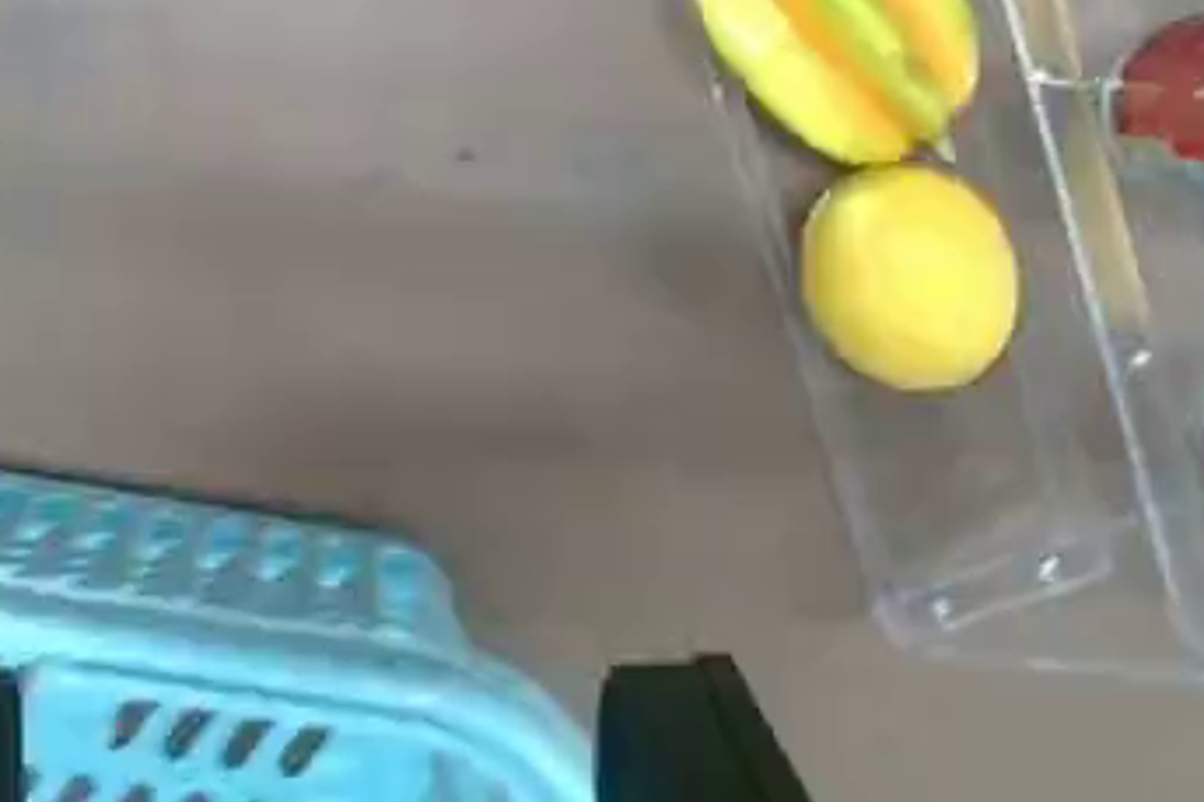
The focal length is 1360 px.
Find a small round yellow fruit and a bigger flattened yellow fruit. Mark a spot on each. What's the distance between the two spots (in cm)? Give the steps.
Small round yellow fruit: pixel (911, 274), depth ≈ 41.6 cm
Bigger flattened yellow fruit: pixel (834, 8), depth ≈ 40.2 cm
Offset across the image ≈ 8.4 cm
Depth offset = 41.6 - 40.2 = 1.4 cm
Total distance = √(offset across the image² + depth offset²) = √(8.4² + 1.4²) = 8.5 cm
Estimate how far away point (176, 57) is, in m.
0.47
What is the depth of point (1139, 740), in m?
0.51
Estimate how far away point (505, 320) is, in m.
0.48
